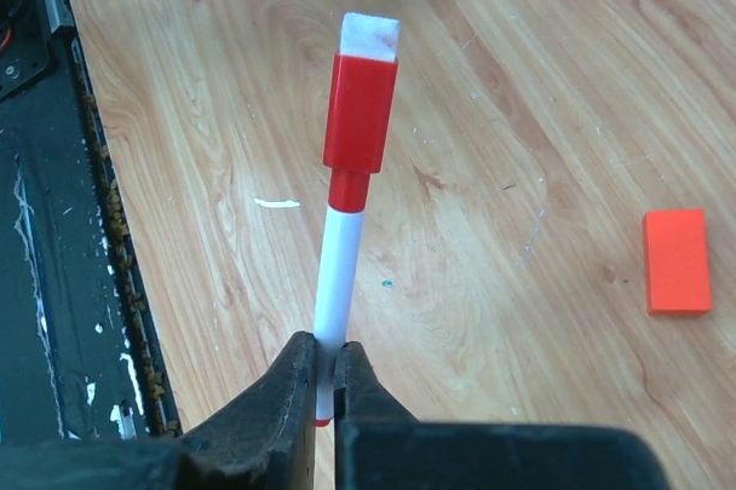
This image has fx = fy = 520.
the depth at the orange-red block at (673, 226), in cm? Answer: 24.9 centimeters.
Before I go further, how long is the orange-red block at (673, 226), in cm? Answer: 5.1 centimeters.
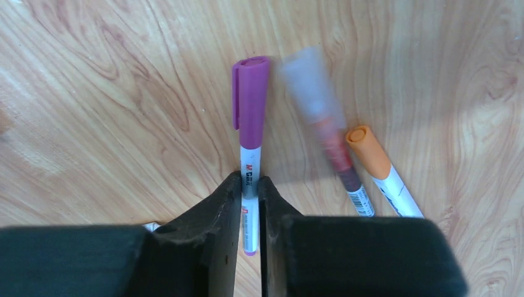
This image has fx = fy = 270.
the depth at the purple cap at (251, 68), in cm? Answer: 10.1 centimeters.
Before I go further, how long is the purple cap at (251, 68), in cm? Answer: 4.1 centimeters.
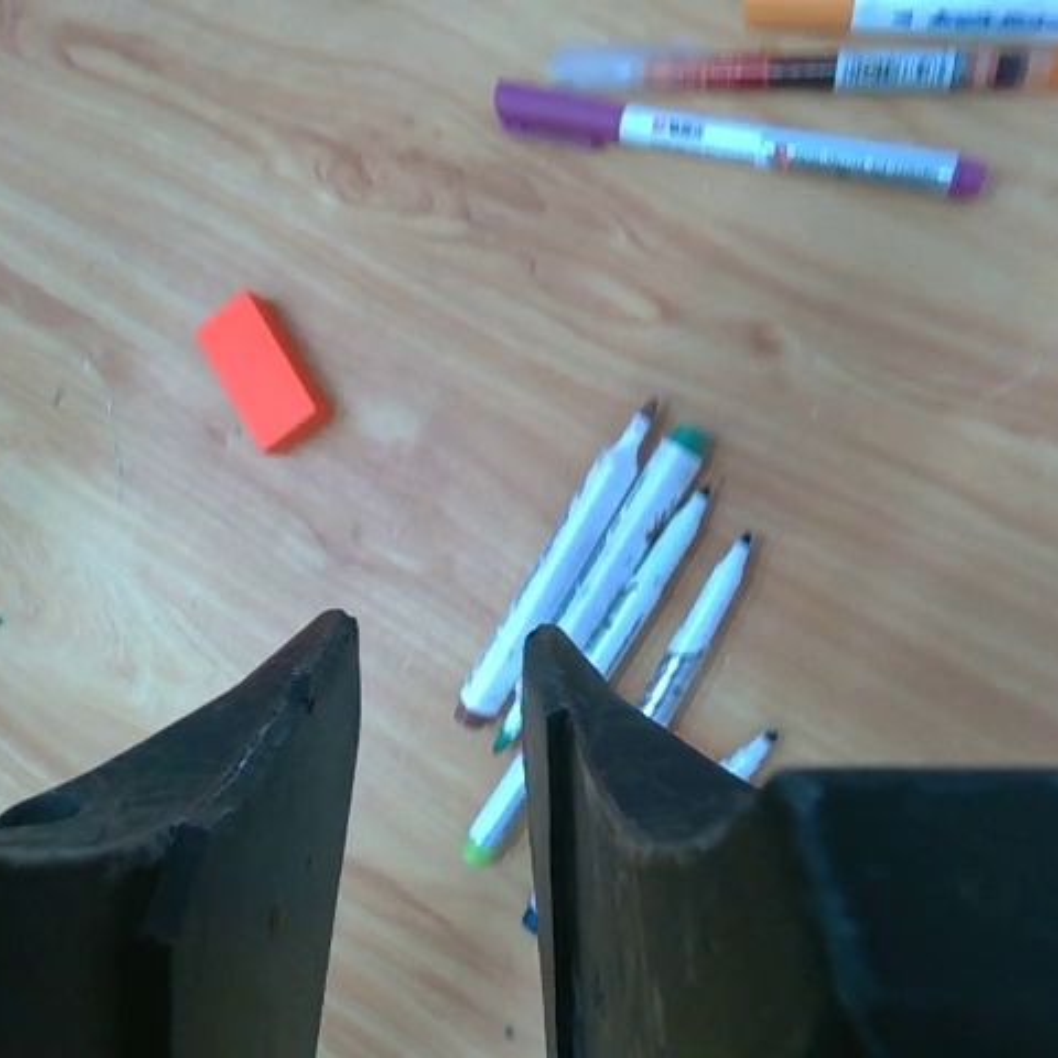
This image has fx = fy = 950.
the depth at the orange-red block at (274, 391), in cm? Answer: 30.7 centimeters.
